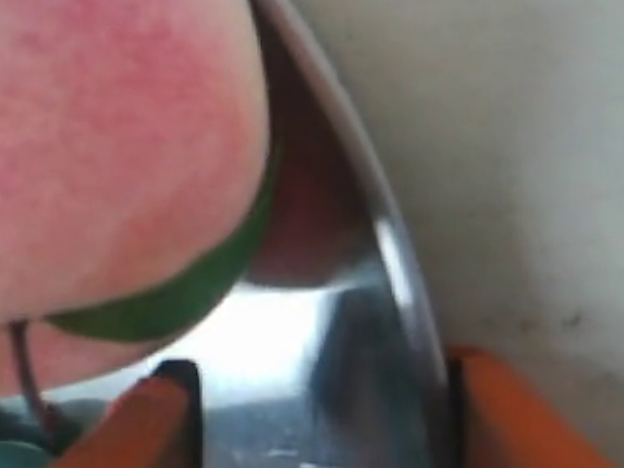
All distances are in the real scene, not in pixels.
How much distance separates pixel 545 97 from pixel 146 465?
7.4cm

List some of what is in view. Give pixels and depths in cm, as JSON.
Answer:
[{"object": "peach", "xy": [2, 87], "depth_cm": 7.8}]

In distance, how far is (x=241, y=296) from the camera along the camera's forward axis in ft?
0.425

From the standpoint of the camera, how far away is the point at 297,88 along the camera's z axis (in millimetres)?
118

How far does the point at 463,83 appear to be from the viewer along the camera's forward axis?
122mm

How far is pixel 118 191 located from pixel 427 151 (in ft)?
0.189

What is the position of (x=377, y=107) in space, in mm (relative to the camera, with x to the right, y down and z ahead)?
(10, -20, 128)

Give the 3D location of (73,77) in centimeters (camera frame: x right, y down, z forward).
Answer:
(-2.3, -1.5, 8.0)

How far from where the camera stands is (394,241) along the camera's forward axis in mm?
116

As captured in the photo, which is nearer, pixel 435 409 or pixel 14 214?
pixel 14 214

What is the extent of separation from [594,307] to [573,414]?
0.052 ft

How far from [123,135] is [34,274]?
0.017 meters

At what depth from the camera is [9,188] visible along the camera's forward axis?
0.079m

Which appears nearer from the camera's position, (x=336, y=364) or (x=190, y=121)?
(x=190, y=121)

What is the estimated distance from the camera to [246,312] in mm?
130

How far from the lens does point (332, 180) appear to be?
0.118 meters

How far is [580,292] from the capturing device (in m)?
0.121

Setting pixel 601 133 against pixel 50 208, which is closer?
pixel 50 208
